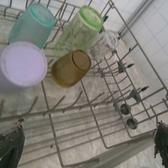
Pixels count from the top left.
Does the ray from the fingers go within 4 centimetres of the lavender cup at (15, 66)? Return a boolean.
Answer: false
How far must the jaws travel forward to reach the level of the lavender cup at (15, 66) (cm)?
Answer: 9.4 centimetres
